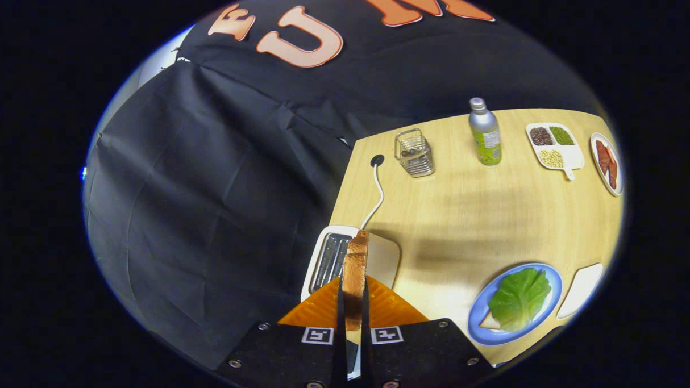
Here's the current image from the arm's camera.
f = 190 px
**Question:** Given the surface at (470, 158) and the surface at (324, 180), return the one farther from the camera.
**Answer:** the surface at (324, 180)

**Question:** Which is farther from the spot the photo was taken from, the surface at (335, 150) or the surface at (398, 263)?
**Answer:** the surface at (335, 150)

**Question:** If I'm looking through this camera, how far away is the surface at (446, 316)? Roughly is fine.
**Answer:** approx. 10 in

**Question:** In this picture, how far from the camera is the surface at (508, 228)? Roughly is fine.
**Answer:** approx. 10 in

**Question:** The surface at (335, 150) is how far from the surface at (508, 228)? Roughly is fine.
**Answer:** approx. 37 in

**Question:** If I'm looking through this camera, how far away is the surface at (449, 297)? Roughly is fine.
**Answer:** approx. 11 in

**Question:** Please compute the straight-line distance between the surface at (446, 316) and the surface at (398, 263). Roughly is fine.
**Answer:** approx. 7 in

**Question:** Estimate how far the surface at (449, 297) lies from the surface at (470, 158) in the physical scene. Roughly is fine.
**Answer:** approx. 15 in

